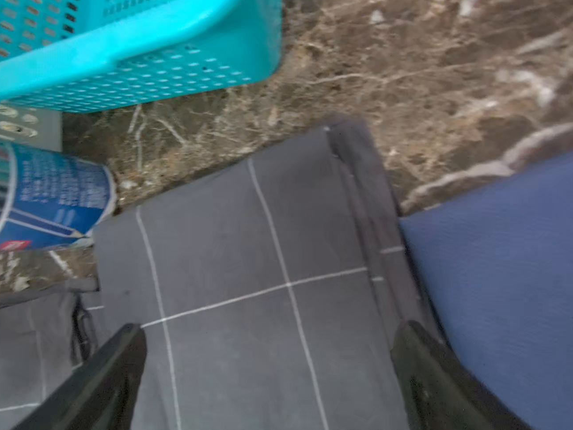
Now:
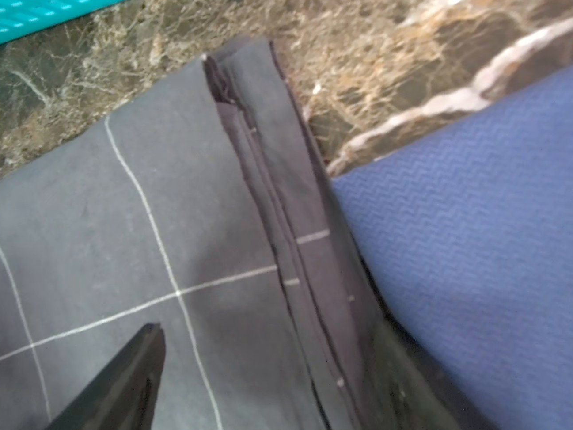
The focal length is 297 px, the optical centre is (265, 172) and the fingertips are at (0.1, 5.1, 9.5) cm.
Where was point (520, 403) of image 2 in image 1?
[520, 364]
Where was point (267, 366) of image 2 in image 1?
[356, 338]
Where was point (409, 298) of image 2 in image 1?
[451, 296]
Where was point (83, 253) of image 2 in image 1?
[217, 252]
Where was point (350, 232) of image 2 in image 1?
[412, 253]
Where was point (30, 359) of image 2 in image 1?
[161, 330]
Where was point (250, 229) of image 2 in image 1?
[349, 241]
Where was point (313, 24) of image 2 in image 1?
[391, 110]
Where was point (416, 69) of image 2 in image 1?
[464, 146]
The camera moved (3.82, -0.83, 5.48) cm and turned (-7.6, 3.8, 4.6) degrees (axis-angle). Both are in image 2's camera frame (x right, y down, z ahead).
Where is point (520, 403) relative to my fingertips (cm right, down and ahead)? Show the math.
Same point in image 1: (520, 364)
Lens distortion: small
Corrected for the turn = (520, 364) rotated by (7.6, -3.8, -4.6) degrees = (484, 287)
Parallax in y = 287 - 403 = -116 px
Pixels from centre = 287 - 172 = 115 px
Depth = (focal length · move down - pixels from centre · move ahead) / parallax = (297 · (-0.83) - 115 · 5.48) / (-116) = (-246.51 - 630.2) / (-116) = -876.71 / (-116) = 7.6 cm
Right of the camera ≈ 6.5 cm
Down from the camera ≈ 5.5 cm
Offset = (right, down, depth) - fingertips = (6.5, 5.5, 7.6) - (0.1, 5.1, 9.5) = (6.4, 0.4, -1.9) cm
Is that point where the fingertips would close? no
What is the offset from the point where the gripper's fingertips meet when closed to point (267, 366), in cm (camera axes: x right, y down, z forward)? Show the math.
Same point in image 1: (356, 338)
Lens distortion: small
Corrected for the turn = (356, 338) rotated by (7.6, -3.8, -4.6) degrees = (341, 281)
Parallax in y = 281 - 366 = -85 px
Pixels from centre = 281 - 172 = 109 px
Depth = (focal length · move down - pixels from centre · move ahead) / parallax = (297 · (-0.83) - 109 · 5.48) / (-85) = (-246.51 - 597.32) / (-85) = -843.83 / (-85) = 9.9 cm
Right of the camera ≈ 0.1 cm
Down from the camera ≈ 6.1 cm
Offset = (right, down, depth) - fingertips = (0.1, 6.1, 9.9) - (0.1, 5.1, 9.5) = (0.0, 1.0, 0.4) cm
Is that point where the fingertips would close? maybe
